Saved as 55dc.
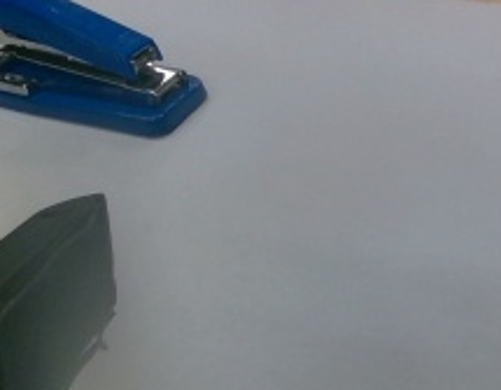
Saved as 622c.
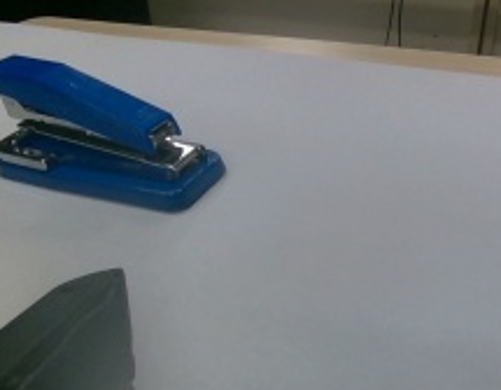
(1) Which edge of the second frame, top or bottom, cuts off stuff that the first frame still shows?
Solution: bottom
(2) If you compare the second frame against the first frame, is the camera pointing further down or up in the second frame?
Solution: up
